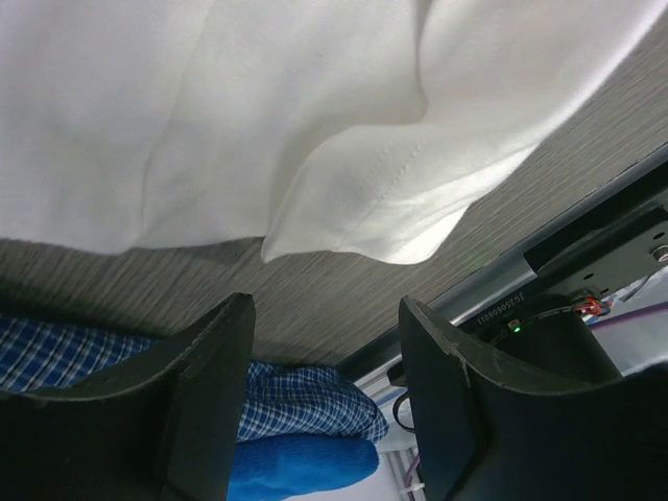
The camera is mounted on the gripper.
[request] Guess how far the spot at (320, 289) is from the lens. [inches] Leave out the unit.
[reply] 7.5
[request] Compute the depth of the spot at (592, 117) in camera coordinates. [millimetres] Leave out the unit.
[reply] 148
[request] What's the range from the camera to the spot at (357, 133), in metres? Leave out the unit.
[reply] 0.108
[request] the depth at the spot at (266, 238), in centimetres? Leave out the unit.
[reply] 13.9
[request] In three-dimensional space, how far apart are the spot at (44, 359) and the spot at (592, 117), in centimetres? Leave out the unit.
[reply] 20.8
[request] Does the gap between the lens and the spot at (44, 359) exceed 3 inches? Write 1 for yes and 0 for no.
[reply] 1
